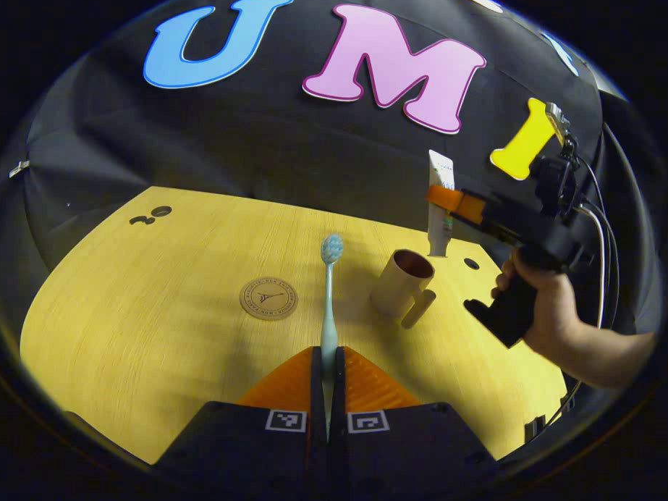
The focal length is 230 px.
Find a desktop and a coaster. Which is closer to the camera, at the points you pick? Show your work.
Desktop: pixel (158, 309), depth ~ 25.6 cm
Coaster: pixel (268, 298), depth ~ 33.8 cm
Comparison: 25.6 < 33.8
Closer to the camera: desktop
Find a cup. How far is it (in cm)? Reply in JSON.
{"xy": [402, 283], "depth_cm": 32.2}
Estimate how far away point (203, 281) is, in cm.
33.0
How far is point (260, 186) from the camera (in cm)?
54.5
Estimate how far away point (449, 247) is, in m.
0.645
